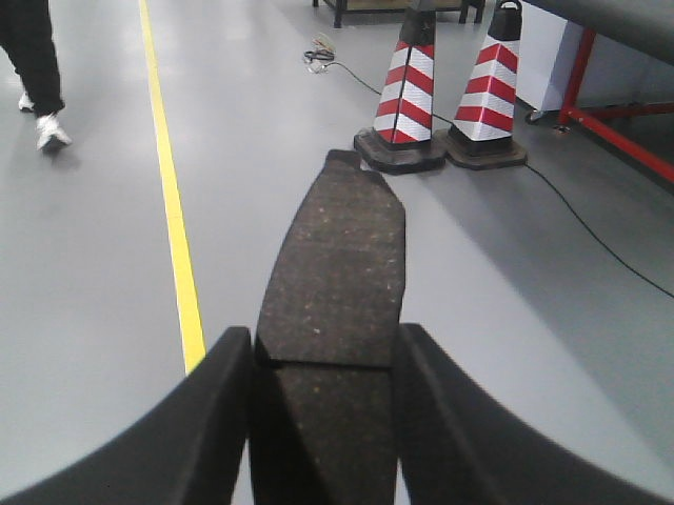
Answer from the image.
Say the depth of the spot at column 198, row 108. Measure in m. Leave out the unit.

2.64

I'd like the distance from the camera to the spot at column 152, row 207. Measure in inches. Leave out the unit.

75

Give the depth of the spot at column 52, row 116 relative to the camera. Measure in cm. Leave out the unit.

220

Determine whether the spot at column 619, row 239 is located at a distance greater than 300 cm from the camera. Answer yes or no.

no

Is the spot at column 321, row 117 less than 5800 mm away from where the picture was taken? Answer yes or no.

yes

